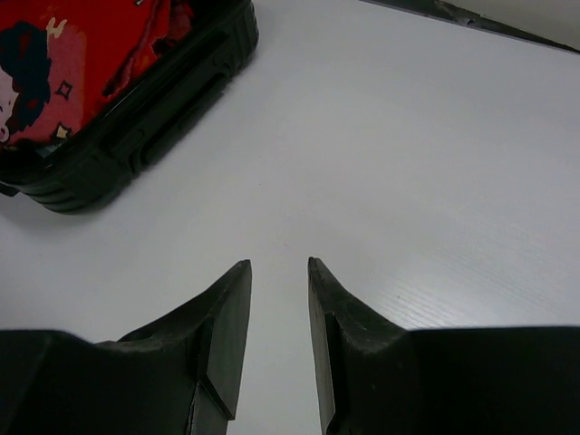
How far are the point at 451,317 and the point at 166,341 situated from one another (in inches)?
12.84

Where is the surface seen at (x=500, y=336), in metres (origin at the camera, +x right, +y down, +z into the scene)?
(0.020, 0.011, 0.033)

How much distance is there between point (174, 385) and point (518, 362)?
48mm

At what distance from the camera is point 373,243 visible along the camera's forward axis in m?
0.382

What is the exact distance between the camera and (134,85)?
0.393m

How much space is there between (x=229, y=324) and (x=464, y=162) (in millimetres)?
392

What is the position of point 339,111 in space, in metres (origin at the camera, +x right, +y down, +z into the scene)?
(0.064, -0.144, 0.477)

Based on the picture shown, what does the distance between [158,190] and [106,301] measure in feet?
0.481

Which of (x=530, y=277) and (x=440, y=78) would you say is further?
(x=440, y=78)

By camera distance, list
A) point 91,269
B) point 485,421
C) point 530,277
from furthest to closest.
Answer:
point 91,269 > point 530,277 > point 485,421

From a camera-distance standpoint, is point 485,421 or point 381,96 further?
point 381,96

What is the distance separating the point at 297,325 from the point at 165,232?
195 millimetres

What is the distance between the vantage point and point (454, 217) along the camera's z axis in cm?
38.2

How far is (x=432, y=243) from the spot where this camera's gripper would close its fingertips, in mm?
270

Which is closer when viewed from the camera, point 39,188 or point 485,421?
point 485,421

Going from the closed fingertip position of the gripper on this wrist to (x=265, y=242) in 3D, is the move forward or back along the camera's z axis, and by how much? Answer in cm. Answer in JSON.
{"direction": "forward", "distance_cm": 25.2}

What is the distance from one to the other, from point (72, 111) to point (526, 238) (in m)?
0.527

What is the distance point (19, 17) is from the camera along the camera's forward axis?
18.99 inches

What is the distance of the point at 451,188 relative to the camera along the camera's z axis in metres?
0.399

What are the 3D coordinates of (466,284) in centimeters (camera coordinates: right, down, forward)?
(17.0, 6.2, 34.7)

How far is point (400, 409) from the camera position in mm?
37

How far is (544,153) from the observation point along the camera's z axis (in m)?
0.402

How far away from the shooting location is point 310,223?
0.404 m

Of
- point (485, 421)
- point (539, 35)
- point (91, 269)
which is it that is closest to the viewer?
point (485, 421)

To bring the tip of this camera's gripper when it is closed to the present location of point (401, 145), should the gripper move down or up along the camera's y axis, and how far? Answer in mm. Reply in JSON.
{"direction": "up", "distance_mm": 111}

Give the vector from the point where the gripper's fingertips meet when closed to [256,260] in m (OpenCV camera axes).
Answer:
(-0.034, 0.025, 0.243)

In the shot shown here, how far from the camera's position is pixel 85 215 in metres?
0.456
